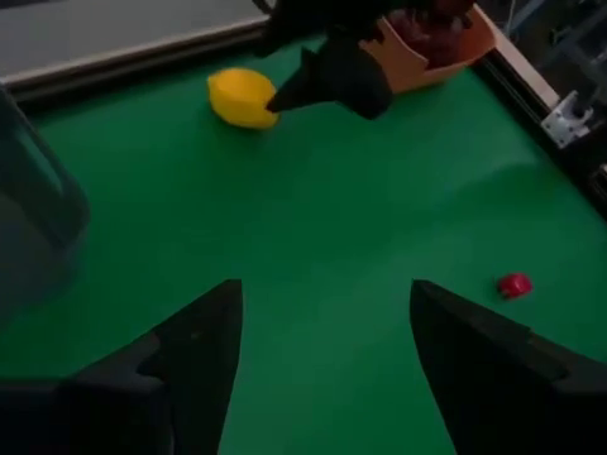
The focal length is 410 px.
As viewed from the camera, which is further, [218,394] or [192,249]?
[192,249]

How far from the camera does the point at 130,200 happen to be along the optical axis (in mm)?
333

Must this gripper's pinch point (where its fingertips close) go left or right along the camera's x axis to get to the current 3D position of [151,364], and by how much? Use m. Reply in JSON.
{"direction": "left", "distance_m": 0.031}

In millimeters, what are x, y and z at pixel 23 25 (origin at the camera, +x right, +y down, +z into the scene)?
(-245, -176, 350)

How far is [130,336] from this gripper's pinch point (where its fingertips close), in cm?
23.1

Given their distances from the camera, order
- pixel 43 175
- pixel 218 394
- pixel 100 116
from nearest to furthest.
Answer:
1. pixel 218 394
2. pixel 43 175
3. pixel 100 116

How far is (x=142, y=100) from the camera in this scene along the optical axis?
1.237 ft

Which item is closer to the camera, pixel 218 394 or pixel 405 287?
pixel 218 394

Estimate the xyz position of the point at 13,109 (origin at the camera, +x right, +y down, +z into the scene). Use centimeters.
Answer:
(-18.0, -7.3, 24.9)

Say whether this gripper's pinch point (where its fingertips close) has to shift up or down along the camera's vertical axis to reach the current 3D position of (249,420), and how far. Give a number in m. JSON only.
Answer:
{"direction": "down", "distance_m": 0.122}

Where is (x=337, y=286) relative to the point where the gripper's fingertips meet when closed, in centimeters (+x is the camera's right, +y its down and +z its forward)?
(2.3, 3.4, 27.0)

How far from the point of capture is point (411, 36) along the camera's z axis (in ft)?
1.556

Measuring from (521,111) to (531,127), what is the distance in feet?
0.093

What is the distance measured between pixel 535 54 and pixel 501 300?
2.900 meters

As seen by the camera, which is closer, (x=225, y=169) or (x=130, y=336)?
(x=130, y=336)

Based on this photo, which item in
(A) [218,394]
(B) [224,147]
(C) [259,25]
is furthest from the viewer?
(C) [259,25]

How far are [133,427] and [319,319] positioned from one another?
0.316m

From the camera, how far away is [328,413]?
32.5 cm

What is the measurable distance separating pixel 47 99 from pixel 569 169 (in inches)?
27.42

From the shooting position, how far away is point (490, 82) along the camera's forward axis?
657 millimetres

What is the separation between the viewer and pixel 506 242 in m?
0.509

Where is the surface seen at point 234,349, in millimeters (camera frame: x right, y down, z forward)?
(-16, 28, 94)

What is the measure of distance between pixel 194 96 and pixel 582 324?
0.523 meters

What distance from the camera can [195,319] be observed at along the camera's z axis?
80mm

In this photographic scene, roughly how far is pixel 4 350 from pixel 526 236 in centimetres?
55.7

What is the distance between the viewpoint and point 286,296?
1.161 feet

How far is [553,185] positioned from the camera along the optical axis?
0.613 m
